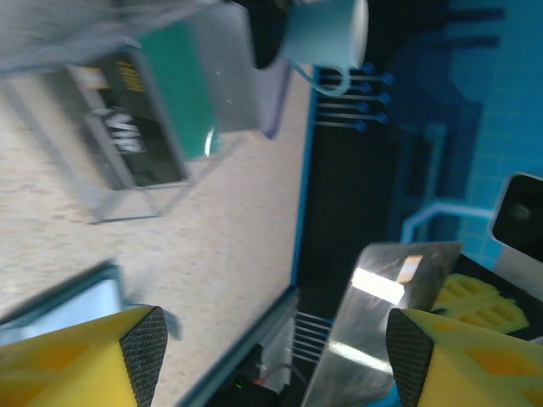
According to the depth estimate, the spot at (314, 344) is 75.5 centimetres from the camera.
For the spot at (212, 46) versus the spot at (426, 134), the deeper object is the spot at (426, 134).
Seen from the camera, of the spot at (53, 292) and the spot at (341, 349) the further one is the spot at (53, 292).
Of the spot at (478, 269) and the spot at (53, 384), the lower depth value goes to the spot at (53, 384).
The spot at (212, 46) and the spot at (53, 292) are 18.2 centimetres apart.
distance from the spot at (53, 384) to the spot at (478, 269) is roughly 20.3 centimetres
